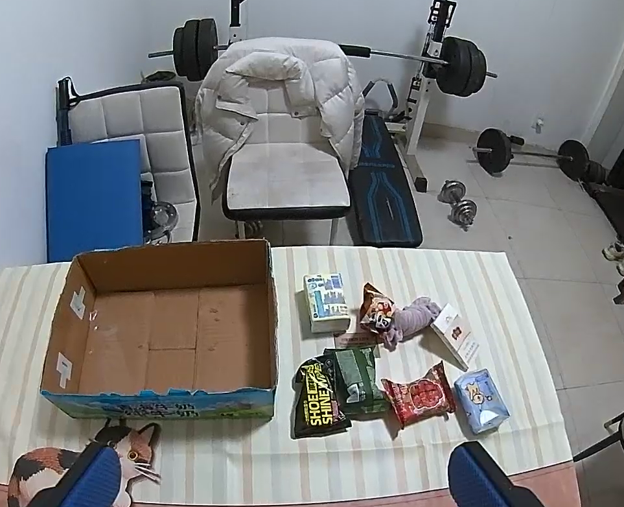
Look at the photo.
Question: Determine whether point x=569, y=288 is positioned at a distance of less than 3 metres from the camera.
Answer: yes

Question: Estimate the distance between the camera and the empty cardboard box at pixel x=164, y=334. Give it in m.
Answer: 0.587 metres

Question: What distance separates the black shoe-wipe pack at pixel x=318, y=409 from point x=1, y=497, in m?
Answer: 0.519 metres

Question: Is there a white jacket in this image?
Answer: yes

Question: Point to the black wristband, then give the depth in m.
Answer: black wristband not found

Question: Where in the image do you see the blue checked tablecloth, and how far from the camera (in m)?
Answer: not found

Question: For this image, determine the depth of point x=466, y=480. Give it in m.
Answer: 0.096 metres

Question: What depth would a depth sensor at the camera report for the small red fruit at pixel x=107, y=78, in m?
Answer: not found

